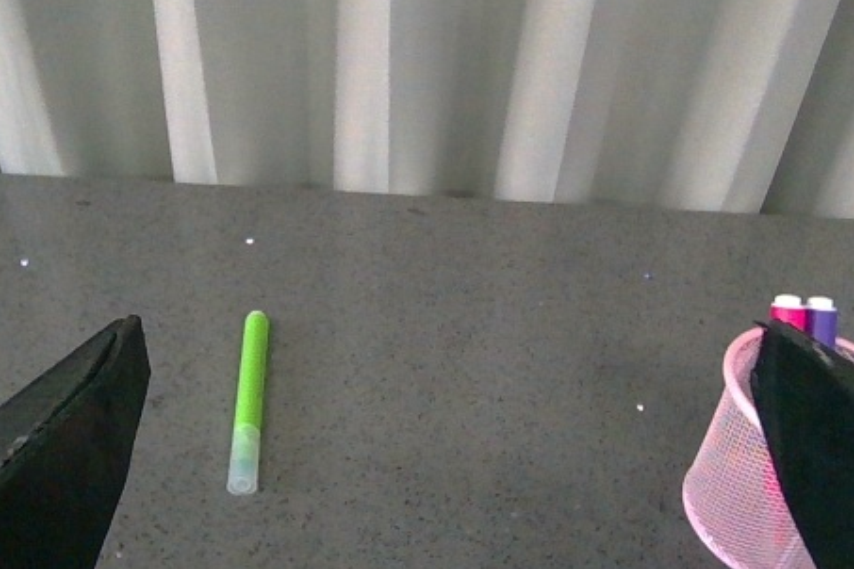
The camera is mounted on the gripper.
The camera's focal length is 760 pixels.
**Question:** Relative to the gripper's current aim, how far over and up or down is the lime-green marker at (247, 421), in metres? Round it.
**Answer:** You'd go 0.08 meters to the left and 0.26 meters down.

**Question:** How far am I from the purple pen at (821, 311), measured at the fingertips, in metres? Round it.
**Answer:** Around 0.34 meters to the purple pen at (821, 311).

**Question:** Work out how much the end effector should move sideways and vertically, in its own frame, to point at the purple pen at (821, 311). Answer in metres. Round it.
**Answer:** In the gripper's frame, pointing the fingers straight at the purple pen at (821, 311) calls for a shift of 0.21 meters to the right and 0.16 meters down.

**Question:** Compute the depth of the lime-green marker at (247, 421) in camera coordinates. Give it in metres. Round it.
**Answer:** Roughly 0.43 meters from the viewpoint.

